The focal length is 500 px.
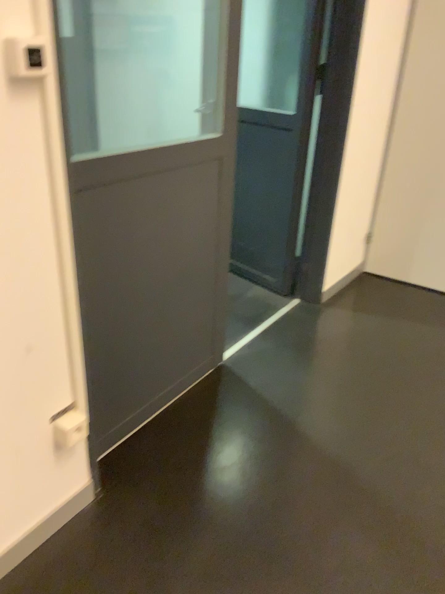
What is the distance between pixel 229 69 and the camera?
174 cm

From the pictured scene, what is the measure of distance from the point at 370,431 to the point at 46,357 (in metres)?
1.29

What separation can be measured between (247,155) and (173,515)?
2.06 m

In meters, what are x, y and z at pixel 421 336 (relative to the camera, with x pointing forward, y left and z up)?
(2.63, -1.05, -0.22)

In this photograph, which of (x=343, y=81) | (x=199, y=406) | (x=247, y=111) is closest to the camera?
(x=199, y=406)

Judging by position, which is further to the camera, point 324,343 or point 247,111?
point 247,111

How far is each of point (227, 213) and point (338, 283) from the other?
1306mm

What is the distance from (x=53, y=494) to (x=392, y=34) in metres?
2.62

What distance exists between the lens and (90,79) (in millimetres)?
1267

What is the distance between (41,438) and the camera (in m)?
1.34

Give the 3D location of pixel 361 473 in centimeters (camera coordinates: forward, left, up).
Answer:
(175, -49, -63)

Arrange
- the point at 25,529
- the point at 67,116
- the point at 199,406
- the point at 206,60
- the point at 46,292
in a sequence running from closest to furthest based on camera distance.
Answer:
the point at 67,116 → the point at 46,292 → the point at 25,529 → the point at 206,60 → the point at 199,406

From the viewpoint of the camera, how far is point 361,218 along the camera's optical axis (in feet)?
10.0

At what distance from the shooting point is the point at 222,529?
1504 millimetres

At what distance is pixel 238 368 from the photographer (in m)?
2.29

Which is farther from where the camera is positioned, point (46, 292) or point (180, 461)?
point (180, 461)

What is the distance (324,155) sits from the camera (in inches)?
104

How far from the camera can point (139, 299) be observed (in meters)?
1.69

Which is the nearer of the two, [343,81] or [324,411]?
[324,411]

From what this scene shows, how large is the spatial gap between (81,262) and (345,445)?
1.19 metres

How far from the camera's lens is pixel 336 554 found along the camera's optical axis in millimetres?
1441

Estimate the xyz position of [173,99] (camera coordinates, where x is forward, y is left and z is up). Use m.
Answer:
(1.55, 0.16, 0.61)

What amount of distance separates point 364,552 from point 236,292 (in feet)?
5.67
